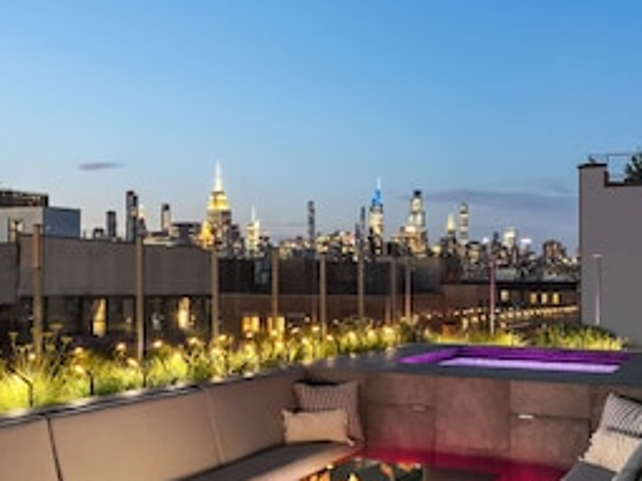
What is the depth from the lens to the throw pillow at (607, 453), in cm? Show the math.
Edges: (589, 441), (632, 455)
Real size across the view ≈ 27.6 cm
Size in pixels = sqrt((632 - 589)^2 + (455 - 441)^2) = 45 px
Focal length ≈ 850 px
Distance from the camera = focal length * real size / size in pixels = 850 * 27.6 / 45 = 521.3 cm
